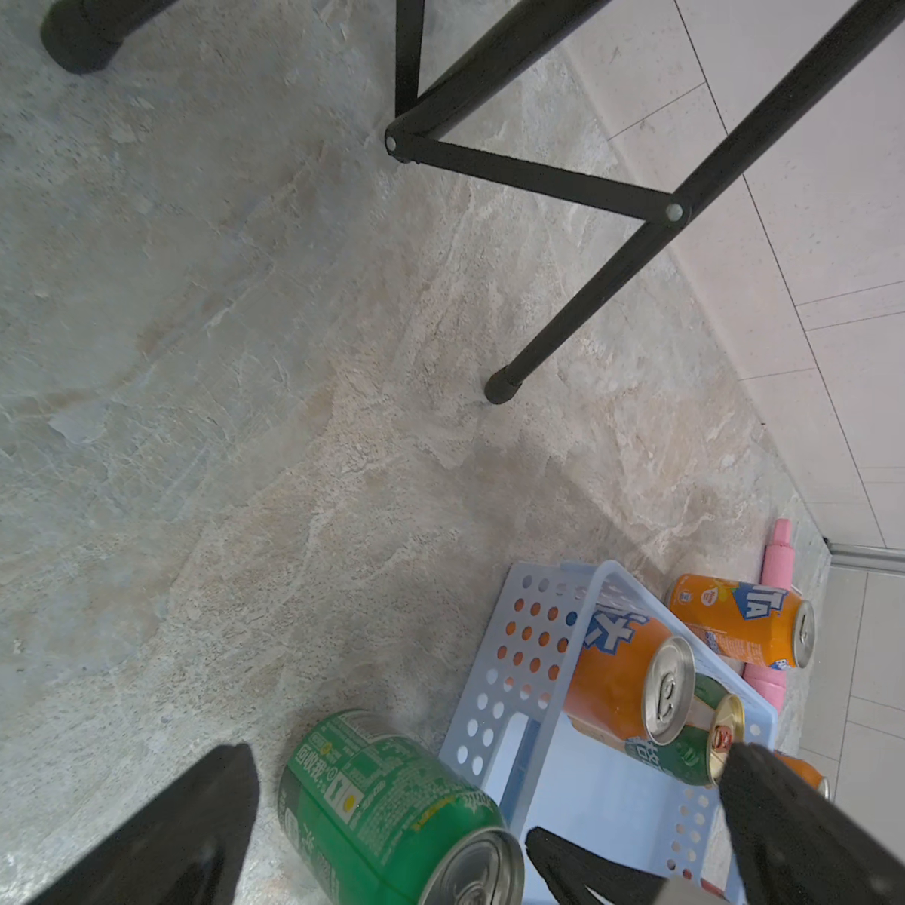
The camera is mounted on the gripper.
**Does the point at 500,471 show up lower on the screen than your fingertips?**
No.

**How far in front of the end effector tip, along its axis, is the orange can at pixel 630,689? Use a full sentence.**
Only counting the approach direction, the orange can at pixel 630,689 is forward of the fingertip plane by 12.2cm.

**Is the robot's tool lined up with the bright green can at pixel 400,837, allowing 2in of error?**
no

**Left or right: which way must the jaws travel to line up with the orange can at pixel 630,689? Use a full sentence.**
Aligning the TCP with the orange can at pixel 630,689 requires a shift to the right.

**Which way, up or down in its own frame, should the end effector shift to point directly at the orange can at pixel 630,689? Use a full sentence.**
To aim directly at the orange can at pixel 630,689, the end effector must shift, in its own frame, down.

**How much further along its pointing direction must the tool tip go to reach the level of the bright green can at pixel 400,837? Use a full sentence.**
Projected onto the approach axis, the distance from the fingertips to the bright green can at pixel 400,837 comes to 4.6cm.

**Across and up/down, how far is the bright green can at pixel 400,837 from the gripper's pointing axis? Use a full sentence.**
To center the bright green can at pixel 400,837 on the tool axis, the gripper moves 3.3cm left and 10.3cm down.

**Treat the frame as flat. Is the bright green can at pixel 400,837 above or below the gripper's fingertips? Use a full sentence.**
The bright green can at pixel 400,837 appears below the gripper's fingertips in the frame.

